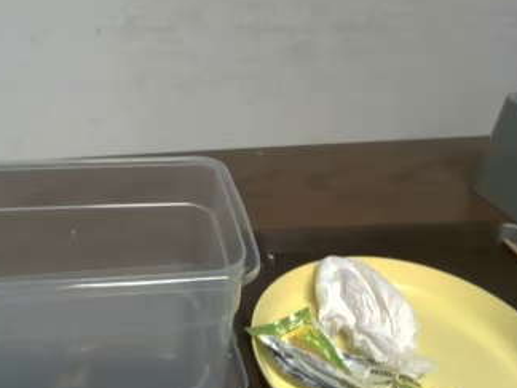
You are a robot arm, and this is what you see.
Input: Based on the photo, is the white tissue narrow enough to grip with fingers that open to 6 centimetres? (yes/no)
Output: No.
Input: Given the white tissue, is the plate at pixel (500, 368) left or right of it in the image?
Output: Right.
